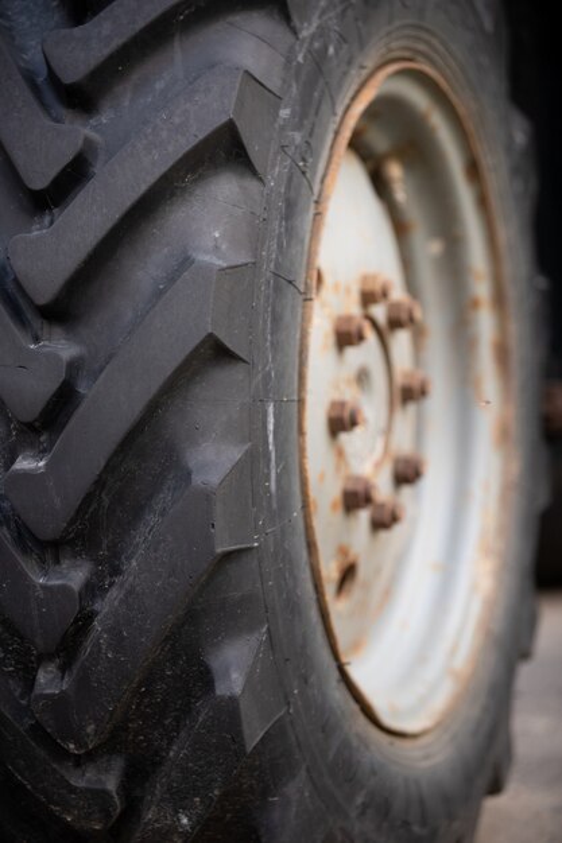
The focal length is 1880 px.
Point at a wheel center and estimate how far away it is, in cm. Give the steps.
Position in the image: (357, 400)
Opposite edges: (353, 651), (357, 158)
Size in the image = √((357 - 353)² + (651 - 158)²) = 493 px
Actual size ≈ 51.6 cm
Depth = focal length × actual size / size in the image = 1880 × 51.6 / 493 = 196.8 cm
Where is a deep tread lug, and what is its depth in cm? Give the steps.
Position in the image: (138, 591)
Opposite edges: (54, 737), (248, 454)
Size in the image = √((248 - 54)² + (737 - 454)²) = 343 px
Actual size ≈ 28.1 cm
Depth = focal length × actual size / size in the image = 1880 × 28.1 / 343 = 154.0 cm
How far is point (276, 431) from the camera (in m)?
1.61
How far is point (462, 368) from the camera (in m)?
2.27
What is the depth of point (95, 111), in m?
1.58
